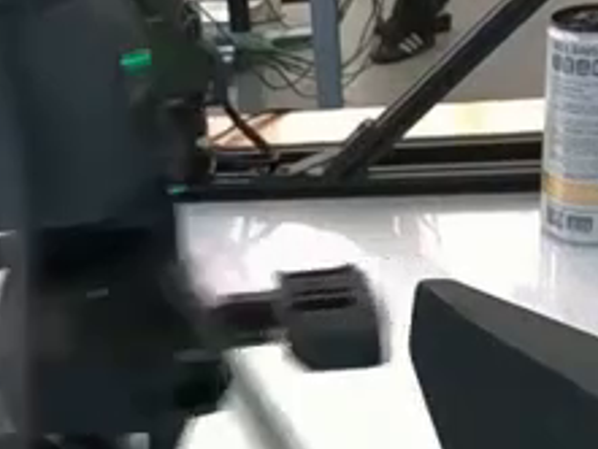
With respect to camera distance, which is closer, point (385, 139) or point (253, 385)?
point (253, 385)

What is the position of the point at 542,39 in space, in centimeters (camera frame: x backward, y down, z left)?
(-69.8, -13.8, -17.4)

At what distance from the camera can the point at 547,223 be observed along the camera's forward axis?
67.7 cm

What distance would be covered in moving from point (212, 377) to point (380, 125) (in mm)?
479

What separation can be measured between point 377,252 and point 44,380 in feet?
1.501

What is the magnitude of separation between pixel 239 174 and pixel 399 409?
0.972 feet

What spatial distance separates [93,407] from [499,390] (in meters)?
0.172

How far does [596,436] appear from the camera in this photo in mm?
84

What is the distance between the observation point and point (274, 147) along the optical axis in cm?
80.2

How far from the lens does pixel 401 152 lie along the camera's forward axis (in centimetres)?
77.6

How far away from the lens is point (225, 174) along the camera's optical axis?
30.31 inches

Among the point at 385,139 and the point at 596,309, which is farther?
the point at 385,139

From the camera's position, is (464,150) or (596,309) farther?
(464,150)

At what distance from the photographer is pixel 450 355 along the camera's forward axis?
0.106 metres

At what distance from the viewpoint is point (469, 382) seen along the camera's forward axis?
10.2 cm

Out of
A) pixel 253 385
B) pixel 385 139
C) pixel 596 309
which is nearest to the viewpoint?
pixel 253 385

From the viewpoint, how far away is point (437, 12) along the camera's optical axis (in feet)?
10.174

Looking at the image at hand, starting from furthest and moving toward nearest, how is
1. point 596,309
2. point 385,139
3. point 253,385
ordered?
point 385,139, point 596,309, point 253,385

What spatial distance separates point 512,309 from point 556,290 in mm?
540

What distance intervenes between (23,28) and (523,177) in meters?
0.591

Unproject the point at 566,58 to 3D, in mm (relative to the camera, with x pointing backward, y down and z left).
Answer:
(-612, -108, -167)

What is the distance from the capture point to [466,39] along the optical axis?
2.215 ft

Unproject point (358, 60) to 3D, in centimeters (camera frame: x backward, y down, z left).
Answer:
(-306.4, -55.6, -18.7)
